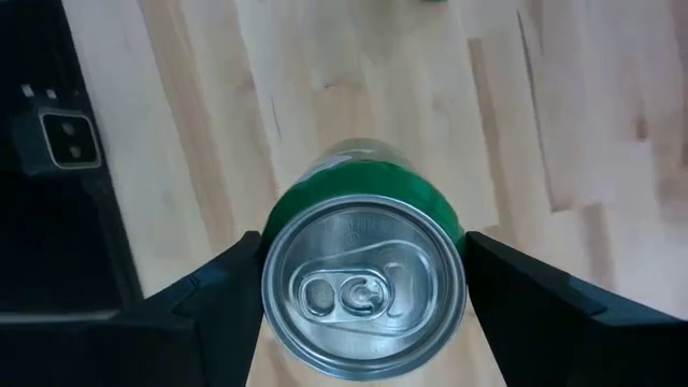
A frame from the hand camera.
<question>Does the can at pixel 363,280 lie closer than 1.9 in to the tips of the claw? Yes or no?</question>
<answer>yes</answer>
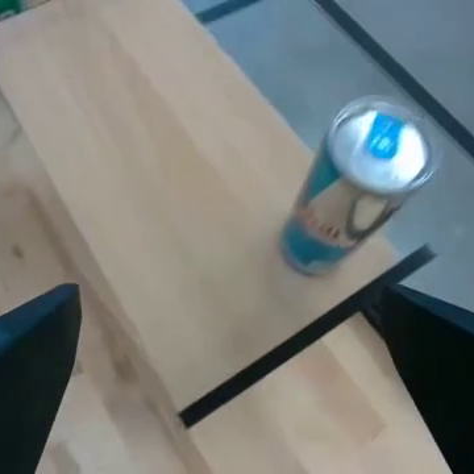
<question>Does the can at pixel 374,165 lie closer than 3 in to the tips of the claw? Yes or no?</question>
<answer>no</answer>
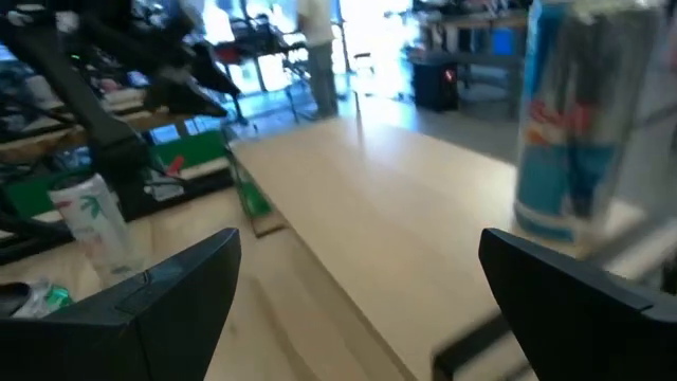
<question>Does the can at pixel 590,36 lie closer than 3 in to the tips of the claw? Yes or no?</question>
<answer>no</answer>
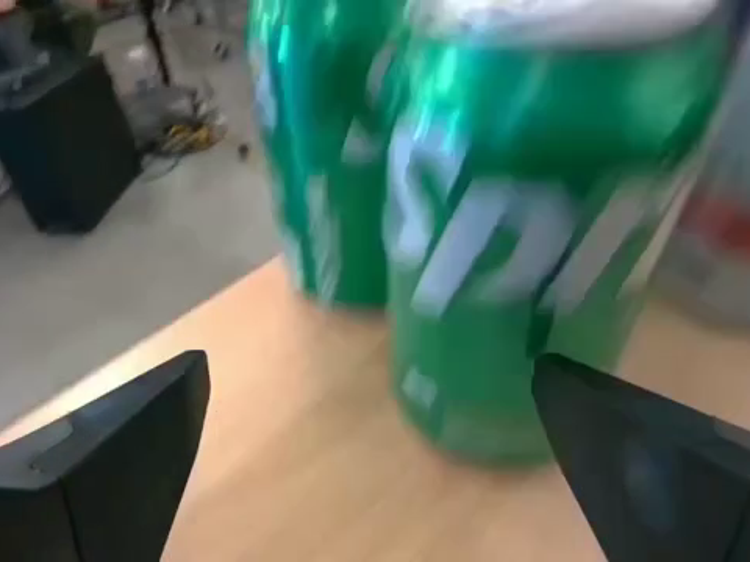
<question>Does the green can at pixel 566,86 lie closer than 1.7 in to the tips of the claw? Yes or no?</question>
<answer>no</answer>
